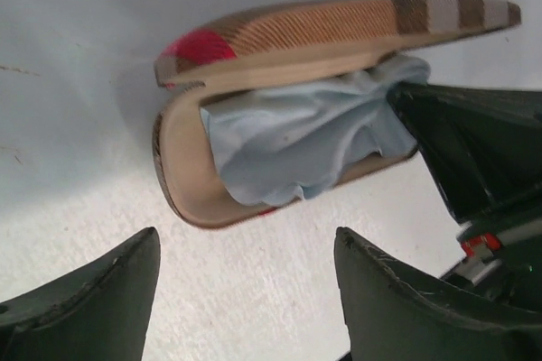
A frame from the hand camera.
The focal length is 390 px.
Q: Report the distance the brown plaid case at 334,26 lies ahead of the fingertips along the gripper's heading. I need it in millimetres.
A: Roughly 23 mm.
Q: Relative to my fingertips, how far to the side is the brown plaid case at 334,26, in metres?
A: I'd say 0.025 m right.
